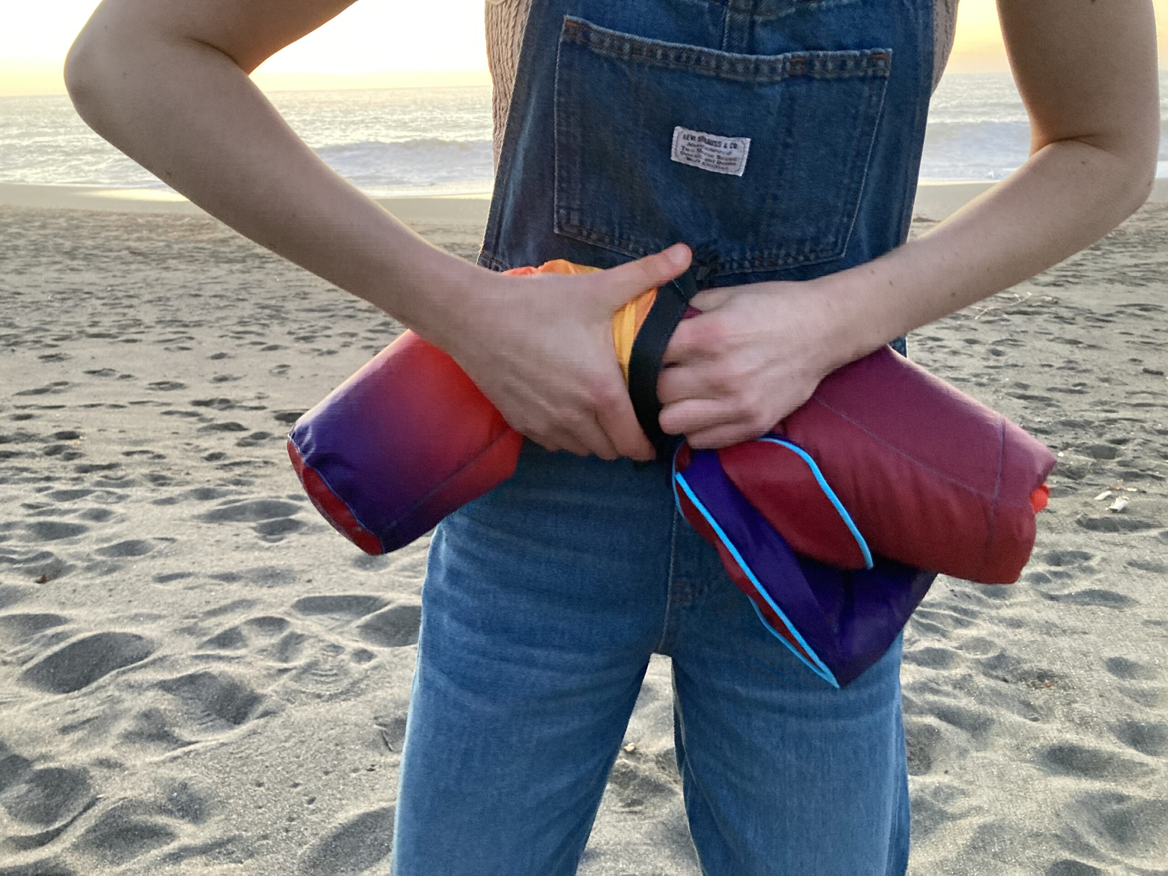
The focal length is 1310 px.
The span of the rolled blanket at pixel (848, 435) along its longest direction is 17 inches.
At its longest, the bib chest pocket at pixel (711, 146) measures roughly 7 inches.
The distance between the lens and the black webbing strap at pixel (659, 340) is 30 inches.
